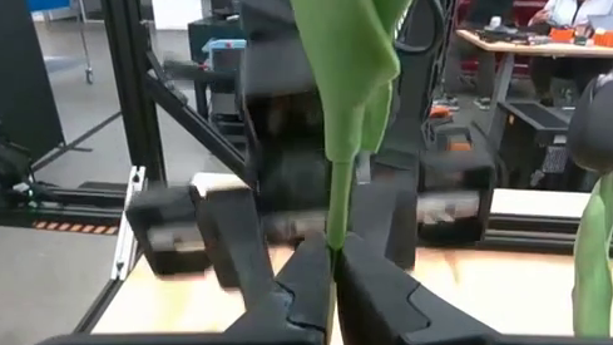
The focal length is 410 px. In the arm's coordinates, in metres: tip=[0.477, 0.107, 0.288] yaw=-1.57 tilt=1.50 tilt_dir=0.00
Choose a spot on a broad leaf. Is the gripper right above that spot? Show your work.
Broad leaf: at (351, 25)
Going straight down, the gripper lands at: (336, 246)
Offset right in the image: about 0.002 m
Offset up in the image: about -0.006 m, ignoring height (the point only appears above the landing spot because of the viewpoint)
Image right, in the arm's axes = (cos(yaw), sin(yaw)) = (cos(-1.57), sin(-1.57)) = (0.001, -1.000)
Image up, in the arm's axes = (-sin(yaw), cos(yaw)) = (1.000, 0.001)
Move = offset right * image right + offset up * image up = 0.002 * (0.001, -1.000) + (-0.006) * (1.000, 0.001) = (-0.006, -0.002) m
New position = tip + move = (0.477, 0.107) + (-0.006, -0.002) = (0.471, 0.105) m
Distance to move = sqrt((-0.006)^2 + (-0.002)^2) = 0.006 m
Lined up (within 0.02 m)? 0.006 < 0.02, so yes
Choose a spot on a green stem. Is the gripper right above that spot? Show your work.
Green stem: at (335, 228)
Going straight down, the gripper lands at: (336, 246)
Offset right in the image: about -0.001 m
Offset up in the image: about -0.007 m, ignoring height (the point only appears above the landing spot because of the viewpoint)
Image right, in the arm's axes = (cos(yaw), sin(yaw)) = (cos(-1.57), sin(-1.57)) = (0.001, -1.000)
Image up, in the arm's axes = (-sin(yaw), cos(yaw)) = (1.000, 0.001)
Move = offset right * image right + offset up * image up = -0.001 * (0.001, -1.000) + (-0.007) * (1.000, 0.001) = (-0.007, 0.001) m
New position = tip + move = (0.477, 0.107) + (-0.007, 0.001) = (0.470, 0.108) m
Distance to move = sqrt((-0.007)^2 + 0.001^2) = 0.007 m
Lined up (within 0.02 m)? 0.007 < 0.02, so yes
